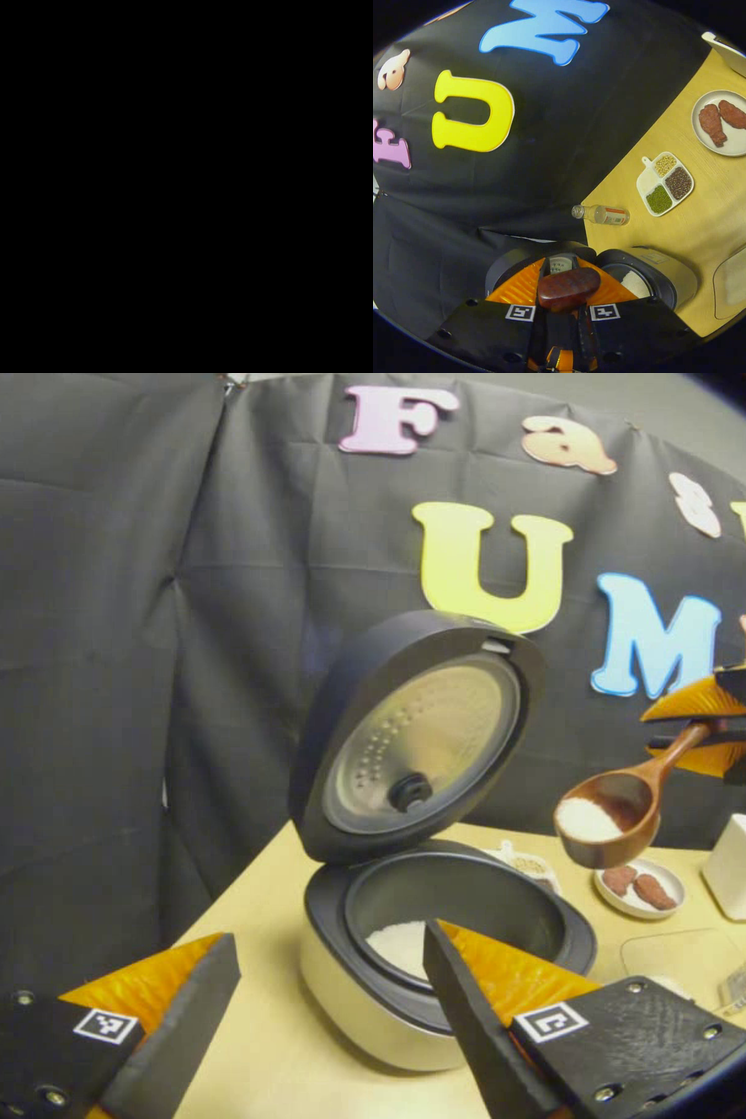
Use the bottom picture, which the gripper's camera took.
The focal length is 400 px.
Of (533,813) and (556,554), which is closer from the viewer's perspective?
(556,554)

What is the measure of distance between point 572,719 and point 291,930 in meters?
0.74

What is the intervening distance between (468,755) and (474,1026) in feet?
1.14

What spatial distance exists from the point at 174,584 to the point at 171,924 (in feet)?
3.26

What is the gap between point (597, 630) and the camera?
74.2cm

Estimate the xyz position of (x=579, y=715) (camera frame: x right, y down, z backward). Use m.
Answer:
(0.469, -0.080, -0.802)

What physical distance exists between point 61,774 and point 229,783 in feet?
1.36

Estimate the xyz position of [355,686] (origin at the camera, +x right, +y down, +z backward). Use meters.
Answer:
(-0.011, -0.042, -0.241)

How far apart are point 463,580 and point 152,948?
1.23 m

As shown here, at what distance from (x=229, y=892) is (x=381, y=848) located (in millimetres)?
283

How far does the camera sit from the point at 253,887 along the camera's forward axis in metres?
0.54

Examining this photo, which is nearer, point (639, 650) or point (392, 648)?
point (392, 648)

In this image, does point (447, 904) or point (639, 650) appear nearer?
point (447, 904)

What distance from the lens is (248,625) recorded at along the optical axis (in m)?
0.80

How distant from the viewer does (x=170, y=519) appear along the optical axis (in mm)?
668

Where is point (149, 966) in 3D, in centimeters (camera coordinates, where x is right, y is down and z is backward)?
(-7.0, 8.2, -9.3)

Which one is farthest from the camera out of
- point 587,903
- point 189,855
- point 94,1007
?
point 189,855

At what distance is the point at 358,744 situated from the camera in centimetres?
30.5

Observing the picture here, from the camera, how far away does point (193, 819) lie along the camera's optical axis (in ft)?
3.10

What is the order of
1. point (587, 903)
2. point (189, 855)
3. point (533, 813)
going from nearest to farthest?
1. point (587, 903)
2. point (533, 813)
3. point (189, 855)

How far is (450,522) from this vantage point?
711 millimetres

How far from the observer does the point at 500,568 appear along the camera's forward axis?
0.73 m

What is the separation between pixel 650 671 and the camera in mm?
748
